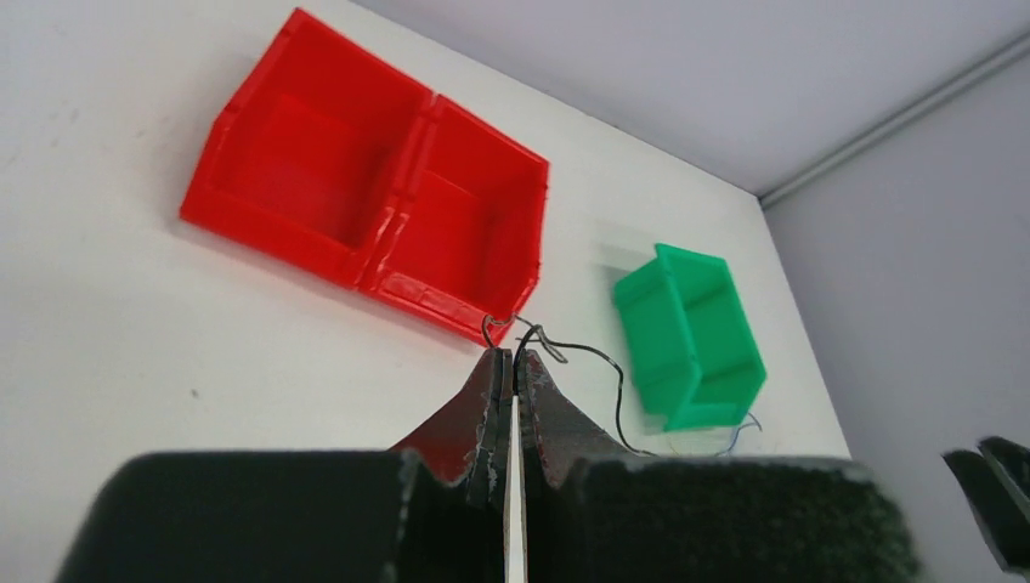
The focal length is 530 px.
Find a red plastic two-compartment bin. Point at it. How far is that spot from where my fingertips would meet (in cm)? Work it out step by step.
Where the fingertips would meet: at (516, 362), depth ≈ 14.9 cm
Red plastic two-compartment bin: at (355, 179), depth ≈ 44.3 cm
Ahead = object depth - fingertip depth = 44.3 - 14.9 = 29.4 cm
Right of the fingertips ≈ -13.9 cm
Down from the fingertips ≈ -11.8 cm
Distance = √(ahead² + right² + down²) = √(29.4² + (-13.9)² + (-11.8)²) = 34.6 cm
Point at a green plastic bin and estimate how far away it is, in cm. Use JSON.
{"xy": [695, 358], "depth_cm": 48.7}
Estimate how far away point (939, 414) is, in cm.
70.6
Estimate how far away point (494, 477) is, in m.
0.067
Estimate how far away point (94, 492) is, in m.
0.270
